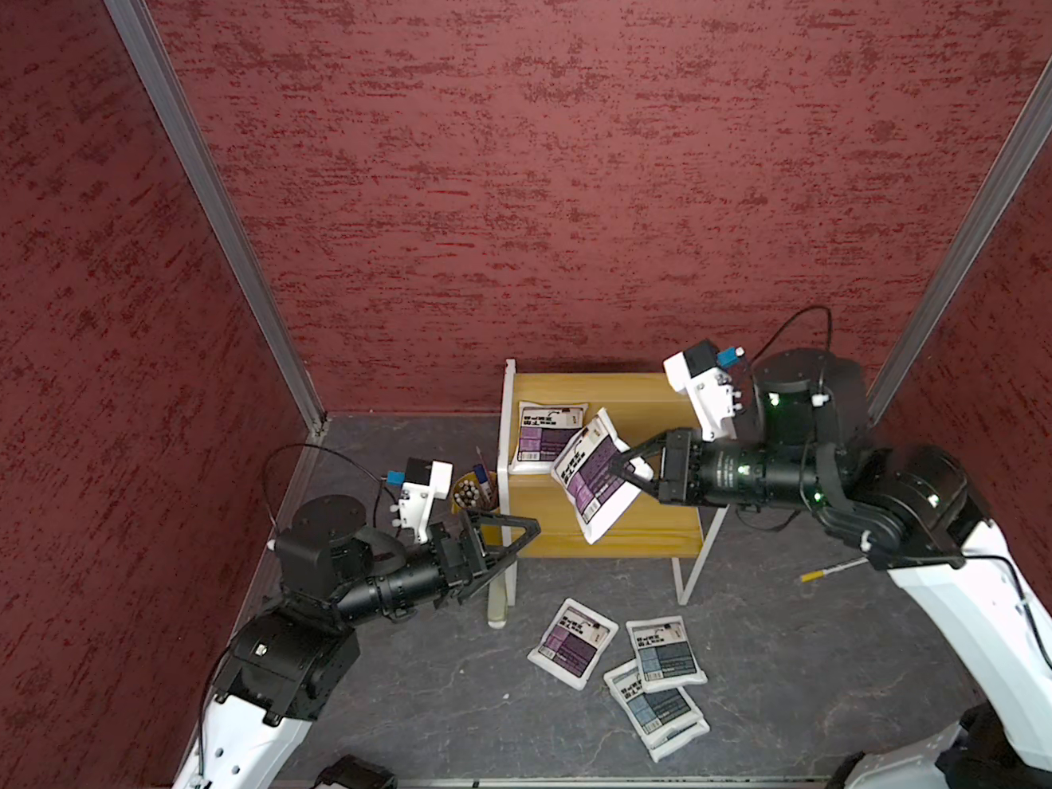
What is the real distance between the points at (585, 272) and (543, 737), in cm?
75.1
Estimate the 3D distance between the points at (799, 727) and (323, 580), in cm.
72.1
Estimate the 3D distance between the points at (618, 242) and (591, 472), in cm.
54.2
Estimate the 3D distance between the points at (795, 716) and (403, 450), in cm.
85.9
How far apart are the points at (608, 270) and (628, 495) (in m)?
0.580
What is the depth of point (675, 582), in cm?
99.4
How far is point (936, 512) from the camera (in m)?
0.378
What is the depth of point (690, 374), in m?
0.515
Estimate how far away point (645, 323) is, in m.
1.091
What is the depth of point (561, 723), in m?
0.844
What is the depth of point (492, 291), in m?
1.028
